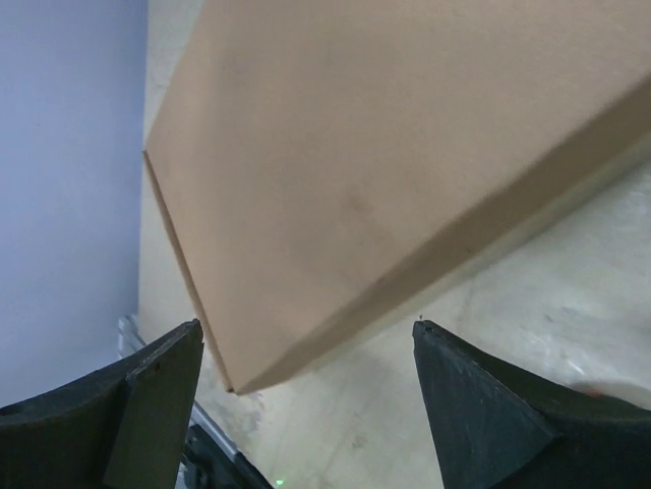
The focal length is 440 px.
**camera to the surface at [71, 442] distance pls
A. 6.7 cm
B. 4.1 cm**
A

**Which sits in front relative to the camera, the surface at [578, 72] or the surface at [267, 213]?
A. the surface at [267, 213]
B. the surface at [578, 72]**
B

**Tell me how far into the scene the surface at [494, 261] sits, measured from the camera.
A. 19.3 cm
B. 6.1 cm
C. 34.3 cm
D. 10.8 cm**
A

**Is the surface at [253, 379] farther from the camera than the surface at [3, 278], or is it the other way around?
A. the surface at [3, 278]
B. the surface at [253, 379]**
A

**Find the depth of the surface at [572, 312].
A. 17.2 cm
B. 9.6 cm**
A

